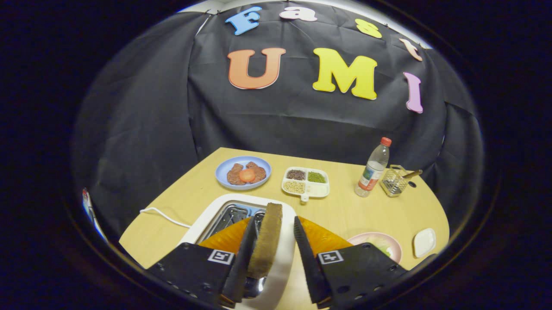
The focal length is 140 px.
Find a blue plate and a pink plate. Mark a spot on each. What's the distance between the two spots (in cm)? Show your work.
Blue plate: pixel (242, 159), depth ~ 55.4 cm
Pink plate: pixel (355, 240), depth ~ 21.7 cm
Gap in the image plane ~ 37.8 cm
Depth gap = 55.4 - 21.7 = 33.7 cm
Distance = sqrt(gap in the image plane**2 + depth gap**2) = sqrt(37.8**2 + 33.7**2) = 50.6 cm
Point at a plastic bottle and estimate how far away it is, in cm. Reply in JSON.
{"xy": [378, 159], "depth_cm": 33.6}
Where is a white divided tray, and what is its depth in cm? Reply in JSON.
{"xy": [317, 190], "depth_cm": 41.5}
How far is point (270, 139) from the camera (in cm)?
73.6
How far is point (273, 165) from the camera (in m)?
0.579
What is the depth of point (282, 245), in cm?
10.8
